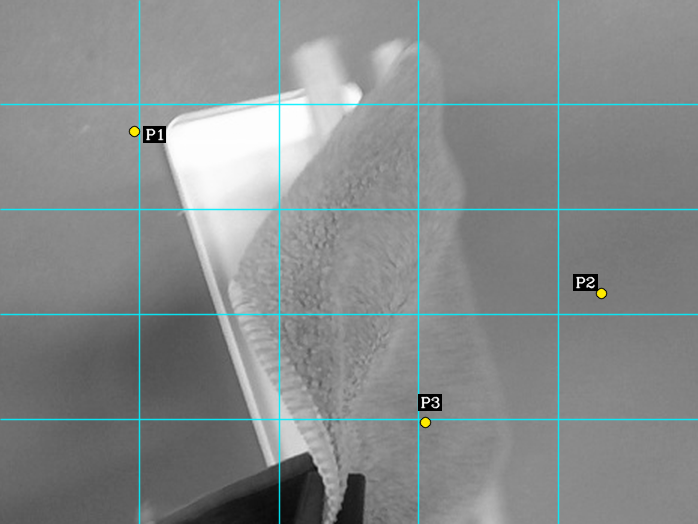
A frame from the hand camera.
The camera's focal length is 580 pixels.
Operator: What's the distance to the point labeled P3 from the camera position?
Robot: Roughly 0.195 m
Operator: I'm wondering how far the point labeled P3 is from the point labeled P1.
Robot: Roughly 0.194 m
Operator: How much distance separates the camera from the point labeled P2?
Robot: Roughly 0.415 m
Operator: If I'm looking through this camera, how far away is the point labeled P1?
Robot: Roughly 0.283 m
